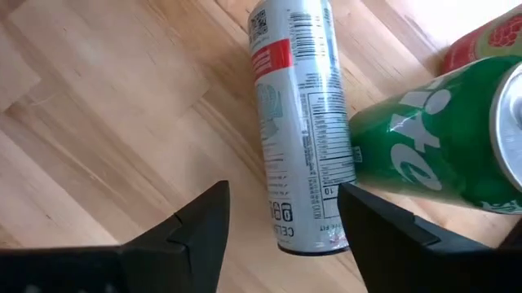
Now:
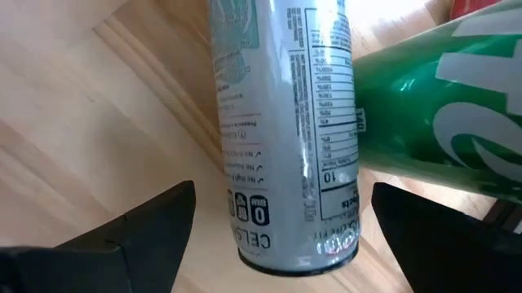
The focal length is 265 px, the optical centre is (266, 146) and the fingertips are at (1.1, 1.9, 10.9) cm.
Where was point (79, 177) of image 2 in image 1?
[182, 194]
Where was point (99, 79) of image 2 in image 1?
[193, 134]
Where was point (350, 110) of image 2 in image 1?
[342, 149]
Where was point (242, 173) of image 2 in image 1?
[276, 189]
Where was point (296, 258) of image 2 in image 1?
[310, 243]
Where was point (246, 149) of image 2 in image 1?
[278, 174]
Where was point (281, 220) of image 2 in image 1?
[299, 218]
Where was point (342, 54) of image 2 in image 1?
[335, 116]
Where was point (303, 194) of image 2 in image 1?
[312, 201]
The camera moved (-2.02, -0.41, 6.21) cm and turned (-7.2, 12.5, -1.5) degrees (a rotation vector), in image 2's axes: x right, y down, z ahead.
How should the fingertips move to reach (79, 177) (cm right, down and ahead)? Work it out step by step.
Match in image 1: (182, 194)
Lens distortion: small, but the parallax is too slight for a reliable depth
Depth by eye ≈ 11.8 cm
Right of the camera = (x - centre x) × depth / focal length = (79 - 266) × 11.8 / 265 = -8.3 cm
Down from the camera = (y - centre y) × depth / focal length = (177 - 146) × 11.8 / 265 = 1.4 cm
Offset = (right, down, depth) - fingertips = (-8.3, 1.4, 11.8) - (1.1, 1.9, 10.9) = (-9.4, -0.5, 0.9) cm
Between the fingers? no
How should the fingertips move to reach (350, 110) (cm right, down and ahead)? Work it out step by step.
Match in image 1: (342, 149)
Lens distortion: small
With the camera's turn undone = (342, 149) rotated by (7.2, -12.5, 1.5) degrees = (283, 117)
Parallax in x = 283 - 350 = -67 px
Pixels from centre = 283 - 266 = 17 px
Depth = (focal length × move right - pixels from centre × move ahead) / parallax = (265 × (-2.02) - 17 × 6.21) / (-67) = (-535.3 - 105.57) / (-67) = -640.87 / (-67) = 9.6 cm
Right of the camera = (x - centre x) × depth / focal length = (350 - 266) × 9.6 / 265 = 3.0 cm
Down from the camera = (y - centre y) × depth / focal length = (110 - 146) × 9.6 / 265 = -1.3 cm
Offset = (right, down, depth) - fingertips = (3.0, -1.3, 9.6) - (1.1, 1.9, 10.9) = (1.9, -3.2, -1.3) cm
Between the fingers? no
